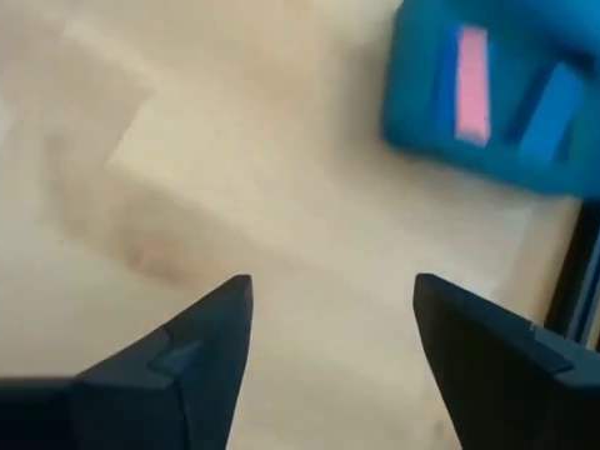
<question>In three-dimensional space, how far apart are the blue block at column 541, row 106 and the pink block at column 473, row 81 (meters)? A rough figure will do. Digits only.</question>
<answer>0.09</answer>
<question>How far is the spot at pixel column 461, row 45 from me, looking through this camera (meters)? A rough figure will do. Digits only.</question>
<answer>0.25</answer>
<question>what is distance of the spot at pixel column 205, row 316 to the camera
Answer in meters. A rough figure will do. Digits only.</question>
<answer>0.08</answer>
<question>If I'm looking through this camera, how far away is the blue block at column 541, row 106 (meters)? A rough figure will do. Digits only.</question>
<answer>0.29</answer>
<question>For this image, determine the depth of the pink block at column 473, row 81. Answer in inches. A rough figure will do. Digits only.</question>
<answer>9</answer>
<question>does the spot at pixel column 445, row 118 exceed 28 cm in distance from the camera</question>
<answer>No.</answer>
